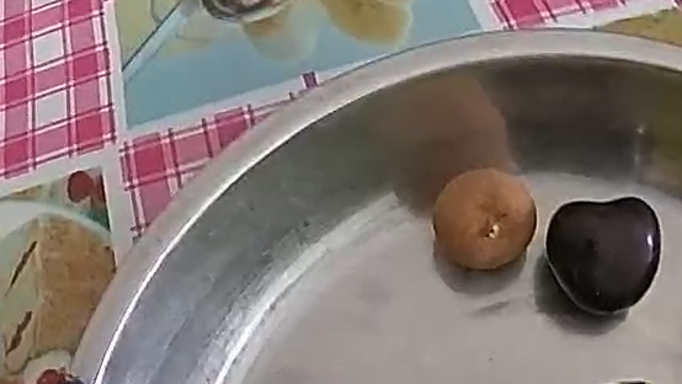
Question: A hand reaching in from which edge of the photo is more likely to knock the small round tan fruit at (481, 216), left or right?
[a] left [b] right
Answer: b

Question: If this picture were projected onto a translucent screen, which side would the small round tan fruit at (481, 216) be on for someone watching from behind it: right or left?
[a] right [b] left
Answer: b

